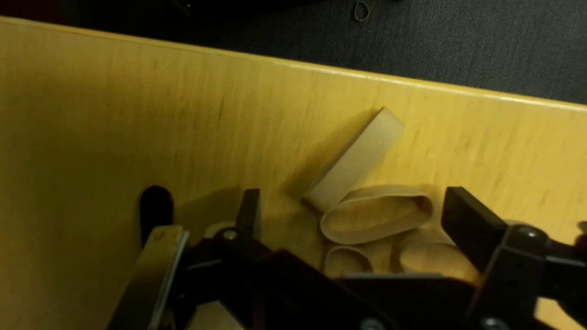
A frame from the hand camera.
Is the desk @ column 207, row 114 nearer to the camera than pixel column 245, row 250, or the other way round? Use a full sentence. Between pixel column 245, row 250 and the desk @ column 207, row 114, the one more in the foreground is pixel column 245, row 250.
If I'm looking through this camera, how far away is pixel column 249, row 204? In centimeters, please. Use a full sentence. Seen from the camera, pixel column 249, row 204 lies at a depth of 14.3 cm.
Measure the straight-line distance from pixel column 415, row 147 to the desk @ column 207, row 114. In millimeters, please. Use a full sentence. Pixel column 415, row 147 and the desk @ column 207, row 114 are 102 mm apart.
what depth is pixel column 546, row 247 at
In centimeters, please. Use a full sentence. From the viewpoint of this photo, pixel column 546, row 247 is 10.8 cm away.
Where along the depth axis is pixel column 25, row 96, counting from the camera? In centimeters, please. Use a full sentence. In camera coordinates, pixel column 25, row 96 has a depth of 16.1 cm.
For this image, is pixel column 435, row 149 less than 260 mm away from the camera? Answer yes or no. yes
